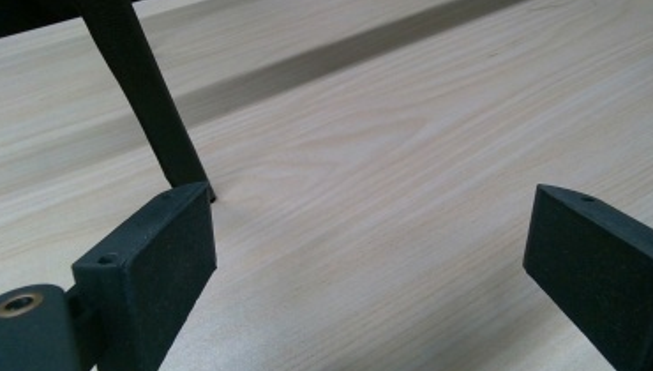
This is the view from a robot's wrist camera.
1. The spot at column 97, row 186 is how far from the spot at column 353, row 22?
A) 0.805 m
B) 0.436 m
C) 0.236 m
C
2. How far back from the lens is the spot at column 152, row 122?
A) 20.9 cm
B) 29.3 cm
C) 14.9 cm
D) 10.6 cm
C
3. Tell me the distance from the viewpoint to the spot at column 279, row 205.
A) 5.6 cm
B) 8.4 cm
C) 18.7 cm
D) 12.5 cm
C
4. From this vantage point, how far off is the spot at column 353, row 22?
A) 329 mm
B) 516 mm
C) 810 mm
A
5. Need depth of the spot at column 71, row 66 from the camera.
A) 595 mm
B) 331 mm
B
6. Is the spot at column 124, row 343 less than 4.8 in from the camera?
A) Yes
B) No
A
